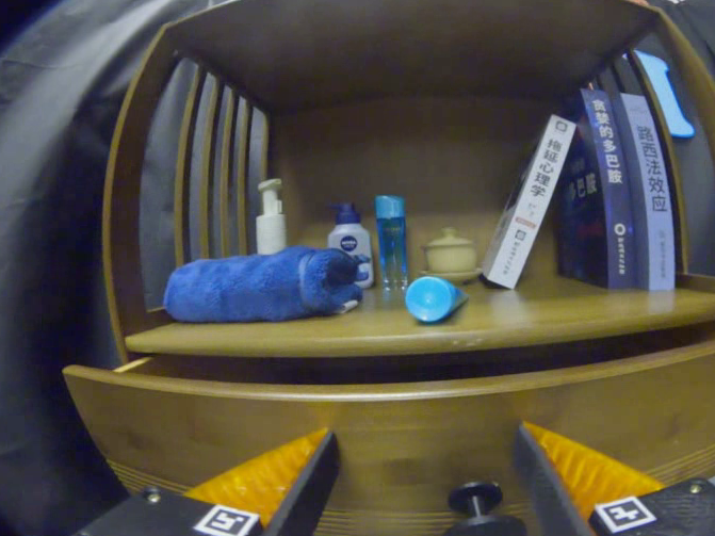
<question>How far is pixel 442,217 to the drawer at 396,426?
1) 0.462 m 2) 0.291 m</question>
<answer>1)</answer>
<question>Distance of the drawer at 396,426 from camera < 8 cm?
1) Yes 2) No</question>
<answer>2)</answer>
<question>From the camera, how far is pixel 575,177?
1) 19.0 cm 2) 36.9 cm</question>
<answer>2)</answer>
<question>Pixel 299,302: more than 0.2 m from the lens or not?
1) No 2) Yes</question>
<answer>2)</answer>
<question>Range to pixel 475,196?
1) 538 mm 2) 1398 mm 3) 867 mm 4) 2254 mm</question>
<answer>1)</answer>
